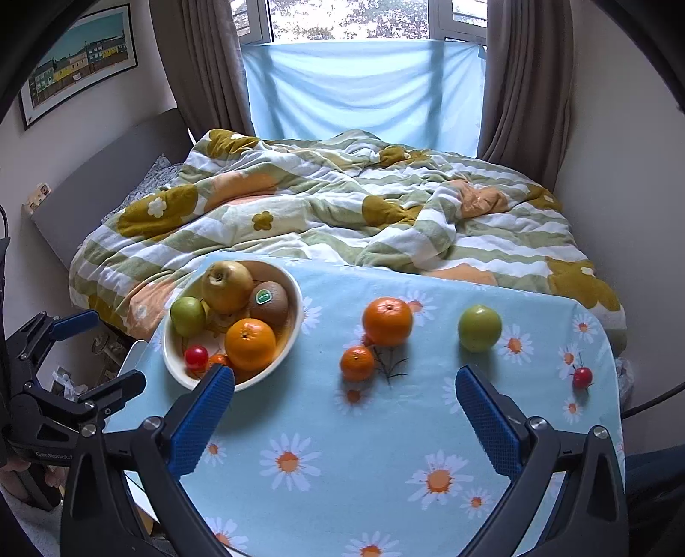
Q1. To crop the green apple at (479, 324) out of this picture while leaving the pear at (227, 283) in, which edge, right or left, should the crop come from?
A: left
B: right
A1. B: right

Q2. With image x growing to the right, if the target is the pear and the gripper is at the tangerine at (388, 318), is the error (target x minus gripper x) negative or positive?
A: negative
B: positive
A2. A: negative

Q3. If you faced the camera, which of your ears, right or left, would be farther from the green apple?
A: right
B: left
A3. A: right

